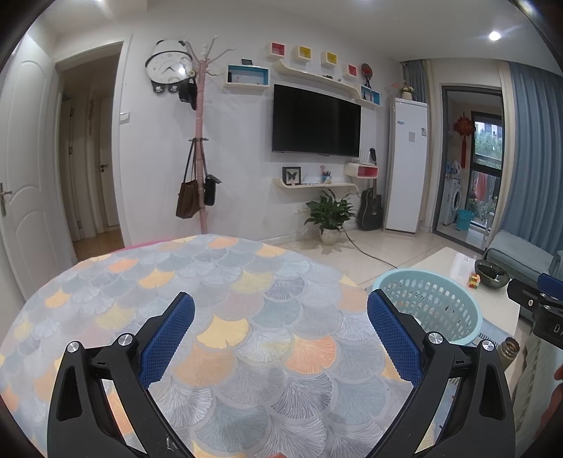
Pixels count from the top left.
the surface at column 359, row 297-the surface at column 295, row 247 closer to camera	surface at column 359, row 297
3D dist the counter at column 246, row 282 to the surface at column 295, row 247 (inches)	70.9
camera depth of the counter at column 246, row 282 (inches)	11.5
